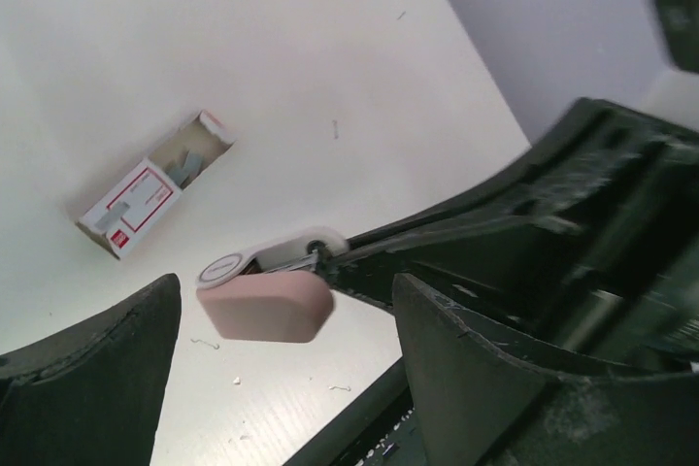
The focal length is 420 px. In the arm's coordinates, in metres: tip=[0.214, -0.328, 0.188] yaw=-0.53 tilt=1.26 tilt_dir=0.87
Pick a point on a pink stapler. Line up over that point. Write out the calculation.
Pink stapler: pixel (264, 295)
Where the gripper would land: (281, 287)
Error right in the picture ~ -0.003 m
Error up in the picture ~ -0.002 m
Picture right, in the arm's axes = (cos(yaw), sin(yaw)) = (cos(-0.53), sin(-0.53)) = (0.863, -0.506)
Picture up, in the arm's axes = (-sin(yaw), cos(yaw)) = (0.506, 0.863)
Move = error right * picture right + error up * picture up = -0.003 * (0.863, -0.506) + (-0.002) * (0.506, 0.863) = (-0.004, 0.000) m
Target = tip + move = (0.214, -0.328) + (-0.004, 0.000) = (0.210, -0.328) m
Distance to move = sqrt((-0.004)**2 + 0.000**2) = 0.004 m
Lined up already (within 0.02 m)? 0.004 < 0.02, so yes
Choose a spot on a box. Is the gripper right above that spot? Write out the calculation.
Box: pixel (121, 217)
Where the gripper would land: (281, 287)
Error right in the picture ~ -0.047 m
Error up in the picture ~ 0.074 m
Picture right, in the arm's axes = (cos(yaw), sin(yaw)) = (cos(-0.53), sin(-0.53)) = (0.863, -0.506)
Picture up, in the arm's axes = (-sin(yaw), cos(yaw)) = (0.506, 0.863)
Move = error right * picture right + error up * picture up = -0.047 * (0.863, -0.506) + 0.074 * (0.506, 0.863) = (-0.003, 0.088) m
Target = tip + move = (0.214, -0.328) + (-0.003, 0.088) = (0.211, -0.240) m
Distance to move = sqrt((-0.003)**2 + 0.088**2) = 0.088 m
Lined up (within 0.02 m)? 0.088 >= 0.02, so no
